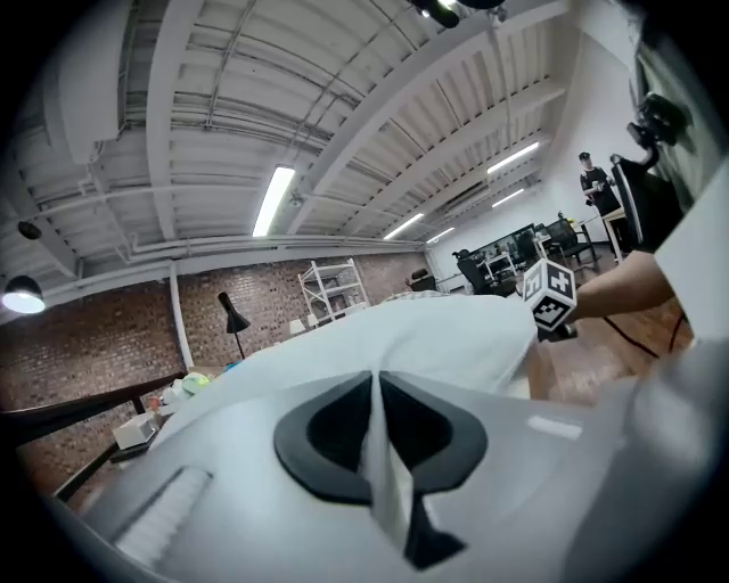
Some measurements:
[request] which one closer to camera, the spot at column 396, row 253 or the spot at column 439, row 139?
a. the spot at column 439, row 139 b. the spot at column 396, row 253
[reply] a.
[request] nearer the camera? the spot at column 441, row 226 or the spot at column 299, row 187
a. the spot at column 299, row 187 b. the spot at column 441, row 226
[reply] a.
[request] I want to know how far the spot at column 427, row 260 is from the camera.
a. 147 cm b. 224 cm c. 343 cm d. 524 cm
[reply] d.
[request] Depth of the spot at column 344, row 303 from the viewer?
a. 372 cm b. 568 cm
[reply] a.
